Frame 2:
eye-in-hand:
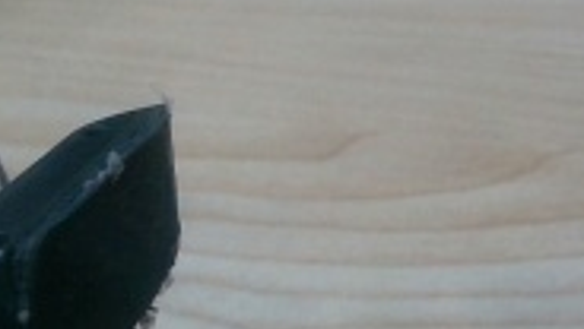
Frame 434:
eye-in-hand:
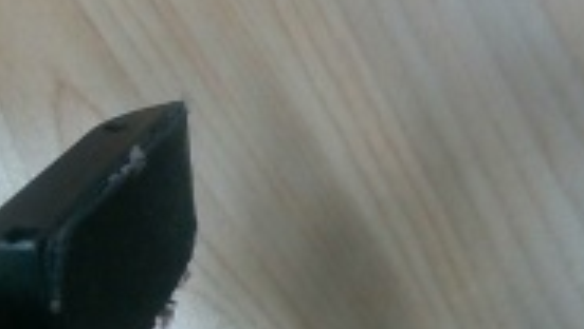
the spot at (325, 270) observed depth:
14 cm
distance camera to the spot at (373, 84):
15 cm
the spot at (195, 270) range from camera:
14 cm
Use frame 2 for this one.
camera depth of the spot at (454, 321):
15 cm
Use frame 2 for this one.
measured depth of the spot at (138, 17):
24 cm
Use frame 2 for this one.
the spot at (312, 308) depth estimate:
15 cm
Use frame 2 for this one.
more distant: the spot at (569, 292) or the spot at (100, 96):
the spot at (100, 96)
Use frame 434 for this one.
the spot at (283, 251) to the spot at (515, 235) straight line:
5 cm
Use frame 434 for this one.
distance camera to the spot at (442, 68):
15 cm
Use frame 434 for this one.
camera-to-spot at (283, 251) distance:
14 cm
